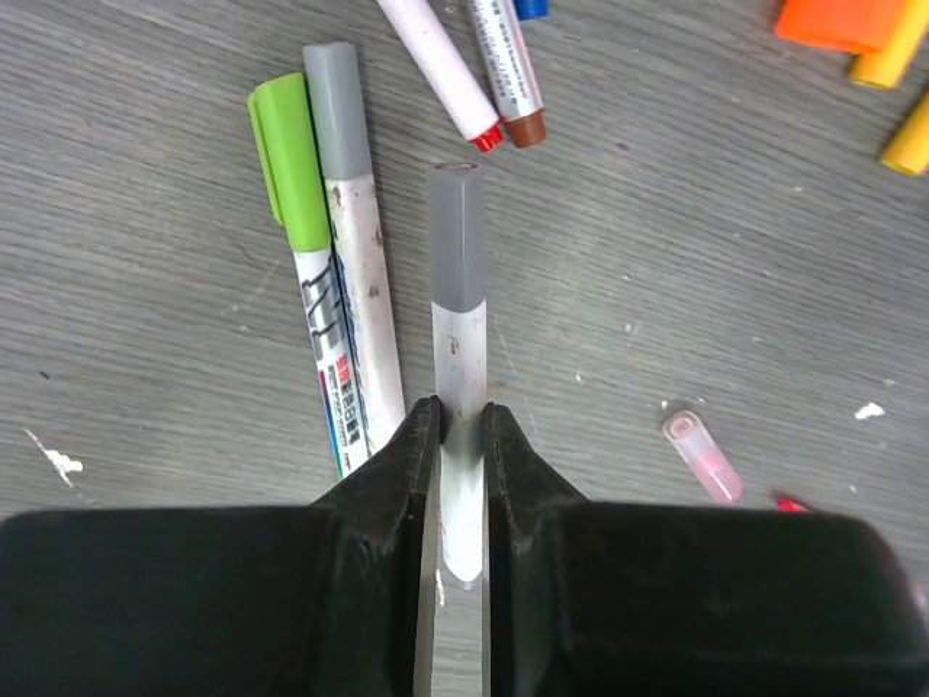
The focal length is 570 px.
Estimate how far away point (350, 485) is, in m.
0.090
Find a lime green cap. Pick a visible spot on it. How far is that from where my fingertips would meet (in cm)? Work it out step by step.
Where the fingertips would meet: at (457, 416), depth ~ 14.9 cm
Lime green cap: at (279, 108), depth ~ 13.2 cm
Forward = object depth - fingertip depth = 13.2 - 14.9 = -1.7 cm
Right of the fingertips ~ -4.1 cm
Down from the fingertips ~ -7.3 cm
Distance = sqrt(forward**2 + right**2 + down**2) = sqrt((-1.7)**2 + (-4.1)**2 + (-7.3)**2) = 8.5 cm
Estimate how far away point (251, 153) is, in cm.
14.5
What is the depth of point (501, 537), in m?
0.073
